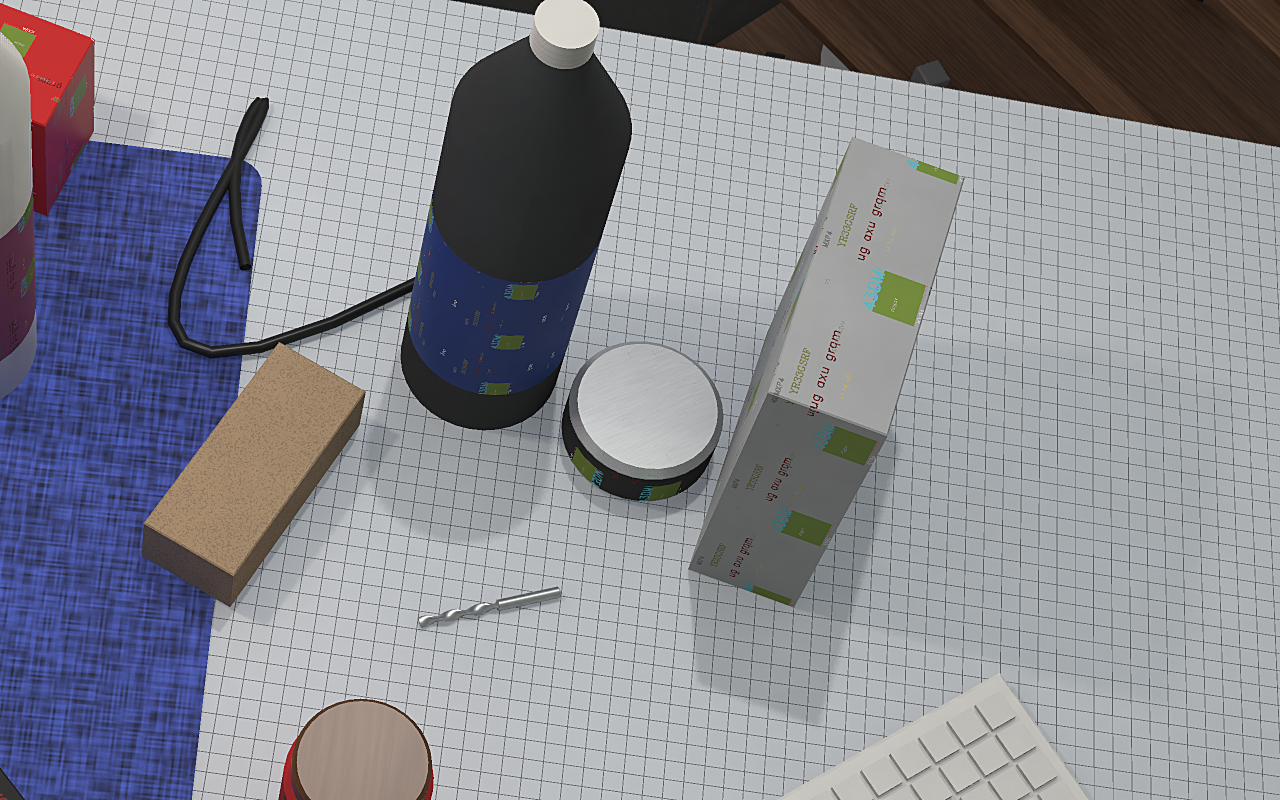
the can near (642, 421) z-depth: 145 cm
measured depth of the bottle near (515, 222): 129 cm
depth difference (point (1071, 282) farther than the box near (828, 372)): 30 cm
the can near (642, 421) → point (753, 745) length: 18 cm
